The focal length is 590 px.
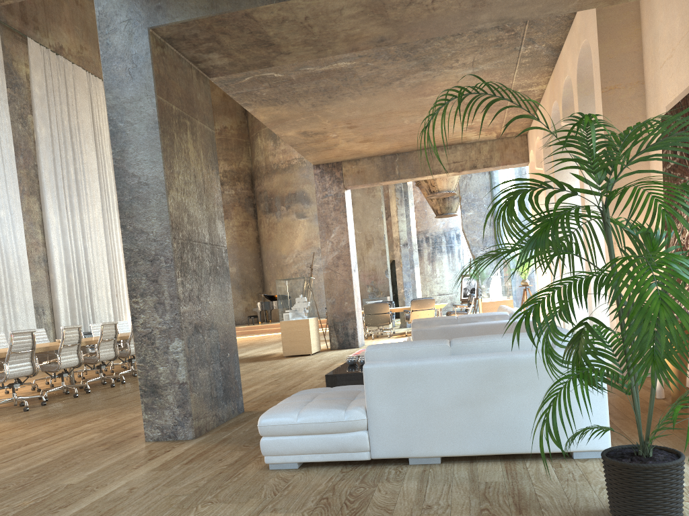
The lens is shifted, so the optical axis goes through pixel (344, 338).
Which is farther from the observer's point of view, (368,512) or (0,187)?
(0,187)

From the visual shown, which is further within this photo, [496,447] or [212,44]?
[212,44]

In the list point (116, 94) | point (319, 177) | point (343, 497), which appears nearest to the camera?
point (343, 497)

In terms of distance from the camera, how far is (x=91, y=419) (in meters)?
6.30

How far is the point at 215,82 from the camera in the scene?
7.34 metres

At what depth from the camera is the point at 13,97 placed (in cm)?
1508

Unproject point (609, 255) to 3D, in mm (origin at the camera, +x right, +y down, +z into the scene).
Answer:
(1059, -328, 2359)

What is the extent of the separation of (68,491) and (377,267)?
52.6ft

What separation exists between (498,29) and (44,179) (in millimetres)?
13342

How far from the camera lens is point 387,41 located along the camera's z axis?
5.24 meters

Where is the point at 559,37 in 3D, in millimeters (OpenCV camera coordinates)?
(2529, -3534, 6957)

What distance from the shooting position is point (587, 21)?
5.90 metres

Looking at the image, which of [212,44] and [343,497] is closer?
[343,497]

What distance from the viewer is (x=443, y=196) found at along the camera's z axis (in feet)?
54.3

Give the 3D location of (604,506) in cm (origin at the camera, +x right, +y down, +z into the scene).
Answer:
(114, 74, 260)

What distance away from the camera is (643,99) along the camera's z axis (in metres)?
5.53

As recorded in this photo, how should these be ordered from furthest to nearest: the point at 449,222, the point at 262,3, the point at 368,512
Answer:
the point at 449,222, the point at 262,3, the point at 368,512

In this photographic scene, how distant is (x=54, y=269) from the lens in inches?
623

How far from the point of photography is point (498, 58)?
7.40 meters

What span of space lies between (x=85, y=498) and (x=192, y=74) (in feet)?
12.5

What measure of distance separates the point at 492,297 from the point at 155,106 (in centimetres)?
2529

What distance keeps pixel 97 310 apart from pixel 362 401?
1575 centimetres

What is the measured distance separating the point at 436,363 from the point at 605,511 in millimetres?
1217
